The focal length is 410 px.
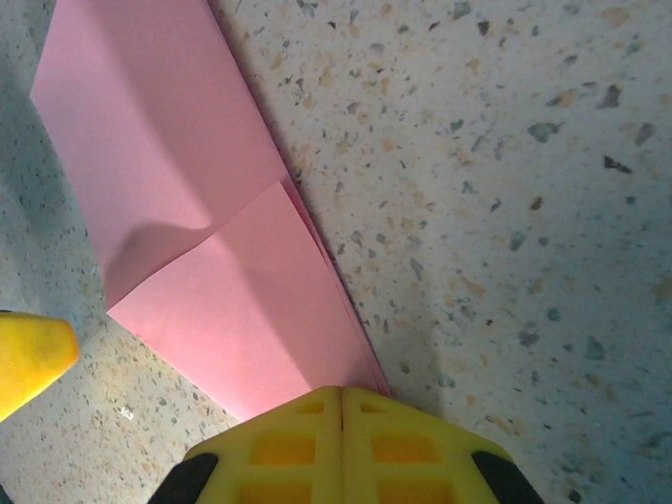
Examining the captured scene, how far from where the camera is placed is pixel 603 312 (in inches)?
2.52

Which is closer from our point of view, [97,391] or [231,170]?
[231,170]

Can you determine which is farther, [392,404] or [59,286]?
[59,286]

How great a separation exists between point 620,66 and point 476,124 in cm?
2.2

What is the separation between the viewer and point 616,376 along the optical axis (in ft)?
0.21

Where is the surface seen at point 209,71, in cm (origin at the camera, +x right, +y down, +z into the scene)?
(-3.5, -5.0, 11.1)

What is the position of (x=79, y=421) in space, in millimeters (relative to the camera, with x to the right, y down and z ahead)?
(-119, 76, 187)

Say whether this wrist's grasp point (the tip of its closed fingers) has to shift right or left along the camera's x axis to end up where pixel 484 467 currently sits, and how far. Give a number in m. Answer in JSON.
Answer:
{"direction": "right", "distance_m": 0.020}

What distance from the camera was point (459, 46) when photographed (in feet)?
0.24

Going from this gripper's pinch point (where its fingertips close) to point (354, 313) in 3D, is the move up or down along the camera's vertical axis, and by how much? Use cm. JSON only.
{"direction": "up", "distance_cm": 2.2}

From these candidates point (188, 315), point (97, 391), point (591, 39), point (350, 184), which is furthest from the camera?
point (97, 391)

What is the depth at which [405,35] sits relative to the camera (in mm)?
79

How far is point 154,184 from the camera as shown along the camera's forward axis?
131 mm

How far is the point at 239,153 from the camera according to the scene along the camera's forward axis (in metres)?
0.11

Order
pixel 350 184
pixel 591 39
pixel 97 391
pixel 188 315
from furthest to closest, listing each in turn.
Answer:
pixel 97 391, pixel 188 315, pixel 350 184, pixel 591 39

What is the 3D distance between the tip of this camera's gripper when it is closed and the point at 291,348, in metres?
0.02

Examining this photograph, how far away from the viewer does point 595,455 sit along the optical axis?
0.07 m

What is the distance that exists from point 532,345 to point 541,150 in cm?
3.3

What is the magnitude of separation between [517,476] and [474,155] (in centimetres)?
5.2

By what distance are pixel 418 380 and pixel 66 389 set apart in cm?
18.4

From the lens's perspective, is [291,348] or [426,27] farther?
[291,348]

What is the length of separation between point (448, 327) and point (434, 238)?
17 mm

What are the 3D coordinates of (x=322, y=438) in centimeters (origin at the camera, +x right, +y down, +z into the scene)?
(-0.2, 3.0, 6.8)

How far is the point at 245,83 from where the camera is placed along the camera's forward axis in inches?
4.14

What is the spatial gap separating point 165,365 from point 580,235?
129 millimetres

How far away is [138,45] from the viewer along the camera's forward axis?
0.414 feet

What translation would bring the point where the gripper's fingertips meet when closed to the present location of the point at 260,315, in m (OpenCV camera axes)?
(-0.021, -0.019, 0.012)
